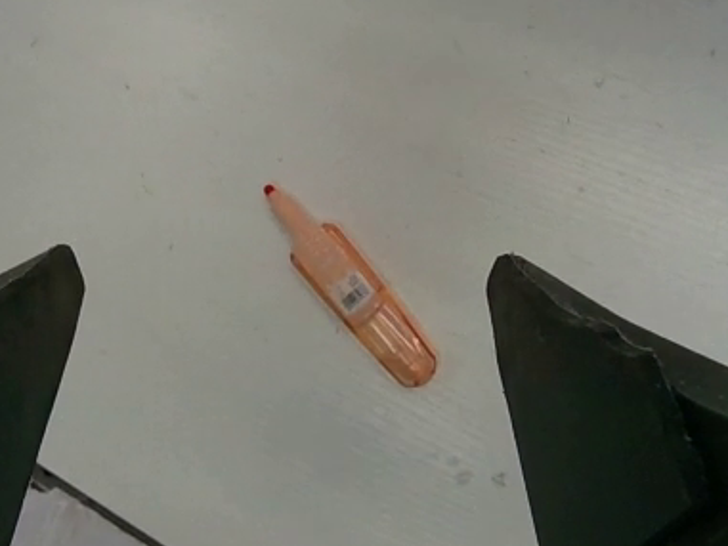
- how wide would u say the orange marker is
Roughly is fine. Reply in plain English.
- About 1 inch.
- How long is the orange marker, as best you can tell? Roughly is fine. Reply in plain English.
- Looks like 5 inches.
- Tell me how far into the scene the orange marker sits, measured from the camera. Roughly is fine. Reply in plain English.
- About 14 inches.
